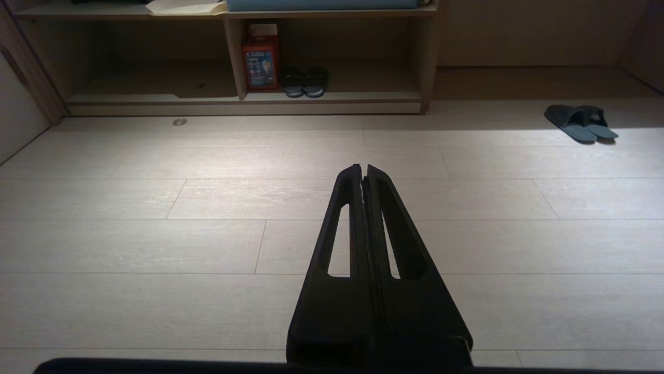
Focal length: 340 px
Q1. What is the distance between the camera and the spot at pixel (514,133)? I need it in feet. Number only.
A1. 4.6

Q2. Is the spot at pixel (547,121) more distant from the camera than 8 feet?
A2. No

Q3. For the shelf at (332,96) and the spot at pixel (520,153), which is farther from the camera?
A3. shelf at (332,96)

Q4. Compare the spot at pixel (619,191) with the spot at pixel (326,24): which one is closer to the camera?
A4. spot at pixel (619,191)

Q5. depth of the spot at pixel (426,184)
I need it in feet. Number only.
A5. 3.8

